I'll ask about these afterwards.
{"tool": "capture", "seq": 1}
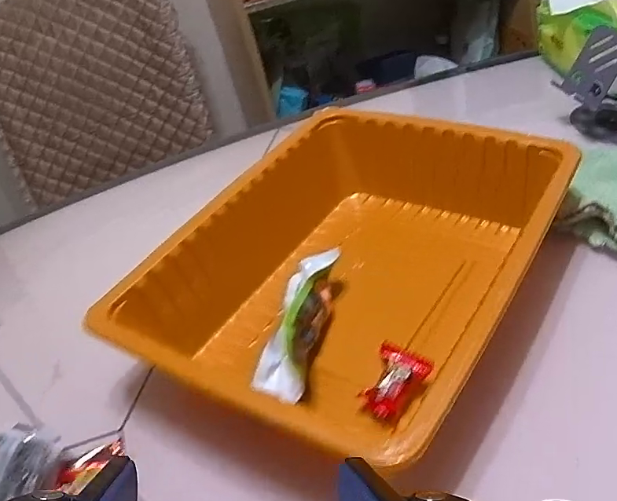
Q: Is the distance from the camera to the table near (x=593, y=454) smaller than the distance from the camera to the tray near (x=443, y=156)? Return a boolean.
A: true
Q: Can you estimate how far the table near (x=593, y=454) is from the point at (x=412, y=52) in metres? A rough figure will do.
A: 1.15 m
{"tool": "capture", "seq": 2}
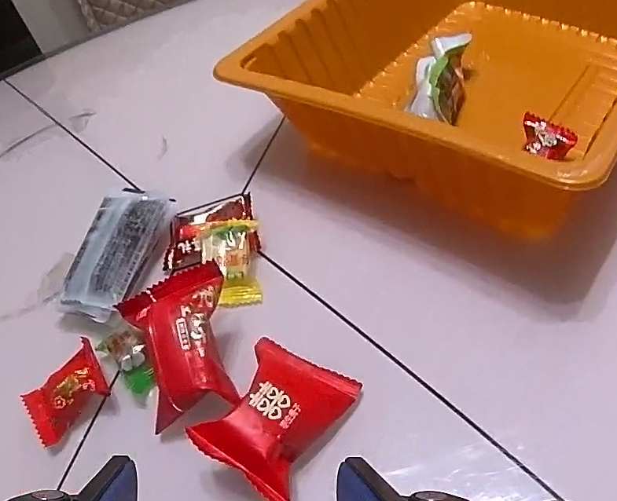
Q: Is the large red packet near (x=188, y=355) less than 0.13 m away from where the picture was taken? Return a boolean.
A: false
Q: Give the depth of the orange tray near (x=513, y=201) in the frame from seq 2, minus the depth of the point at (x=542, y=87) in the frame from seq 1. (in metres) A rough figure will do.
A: -0.34 m
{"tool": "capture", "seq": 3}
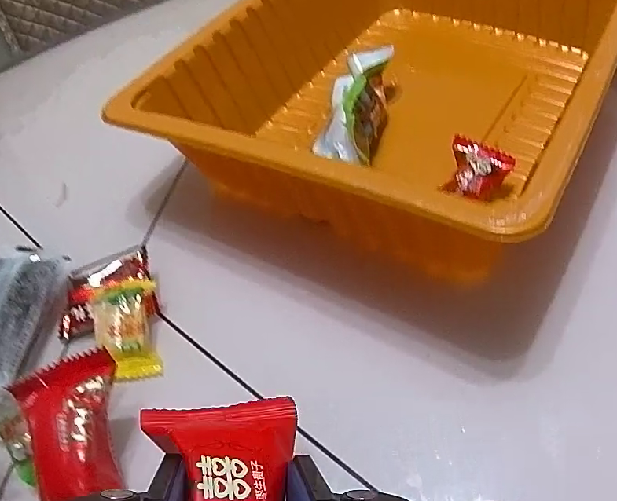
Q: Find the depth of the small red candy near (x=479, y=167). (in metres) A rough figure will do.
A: 0.26 m
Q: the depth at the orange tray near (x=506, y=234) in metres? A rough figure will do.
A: 0.17 m
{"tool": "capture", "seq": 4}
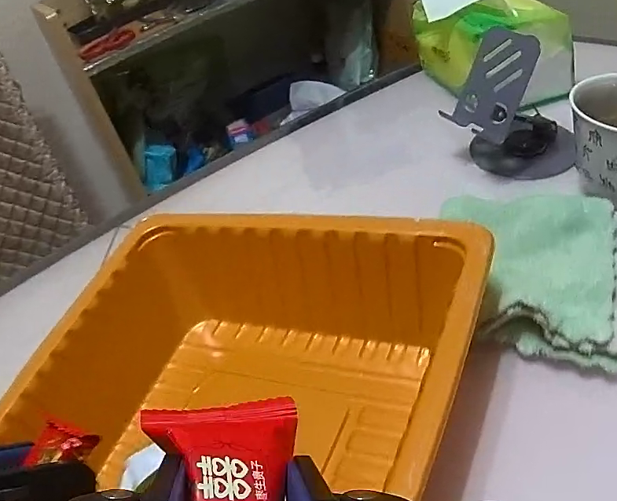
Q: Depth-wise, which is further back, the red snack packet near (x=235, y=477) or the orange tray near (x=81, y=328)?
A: the orange tray
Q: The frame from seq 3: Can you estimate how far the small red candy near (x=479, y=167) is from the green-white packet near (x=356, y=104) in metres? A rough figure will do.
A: 0.07 m
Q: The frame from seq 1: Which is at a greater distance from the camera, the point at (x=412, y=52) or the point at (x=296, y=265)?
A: the point at (x=412, y=52)
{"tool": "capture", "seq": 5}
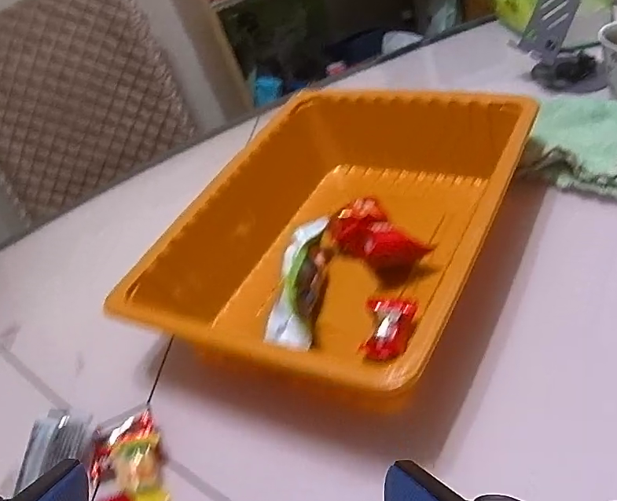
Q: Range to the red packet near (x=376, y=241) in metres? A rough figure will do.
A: 0.38 m
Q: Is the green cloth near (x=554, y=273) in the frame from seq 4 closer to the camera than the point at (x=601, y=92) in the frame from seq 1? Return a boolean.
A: true
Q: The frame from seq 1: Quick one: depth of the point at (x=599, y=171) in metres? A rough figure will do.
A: 0.41 m
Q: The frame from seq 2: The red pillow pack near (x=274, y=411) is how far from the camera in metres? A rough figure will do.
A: 0.21 m
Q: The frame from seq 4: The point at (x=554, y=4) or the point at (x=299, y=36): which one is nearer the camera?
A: the point at (x=554, y=4)
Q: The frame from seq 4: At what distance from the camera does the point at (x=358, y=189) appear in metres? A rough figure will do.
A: 0.45 m
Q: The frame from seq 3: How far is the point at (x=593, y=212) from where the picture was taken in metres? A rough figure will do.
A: 0.26 m
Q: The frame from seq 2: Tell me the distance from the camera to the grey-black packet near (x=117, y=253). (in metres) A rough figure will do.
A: 0.30 m
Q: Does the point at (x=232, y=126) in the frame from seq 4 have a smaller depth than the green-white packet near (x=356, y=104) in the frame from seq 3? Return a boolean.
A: false
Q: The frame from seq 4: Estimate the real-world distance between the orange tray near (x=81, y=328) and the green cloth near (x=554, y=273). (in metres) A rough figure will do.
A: 0.25 m
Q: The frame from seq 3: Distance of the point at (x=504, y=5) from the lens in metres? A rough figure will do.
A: 0.37 m
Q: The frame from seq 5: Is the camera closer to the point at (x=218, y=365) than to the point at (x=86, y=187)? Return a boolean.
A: true
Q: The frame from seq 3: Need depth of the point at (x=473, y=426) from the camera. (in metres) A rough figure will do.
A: 0.21 m
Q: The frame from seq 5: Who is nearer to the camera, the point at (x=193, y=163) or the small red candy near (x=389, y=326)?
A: the small red candy near (x=389, y=326)
